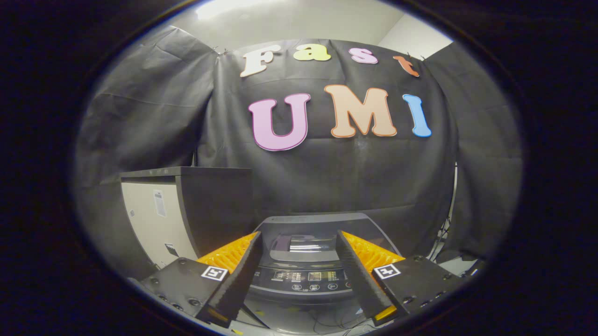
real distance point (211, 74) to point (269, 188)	77.7 centimetres
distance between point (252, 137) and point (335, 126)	33.0 centimetres
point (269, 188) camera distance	58.9 centimetres
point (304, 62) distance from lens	54.6 centimetres
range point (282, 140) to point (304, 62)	47.5 centimetres
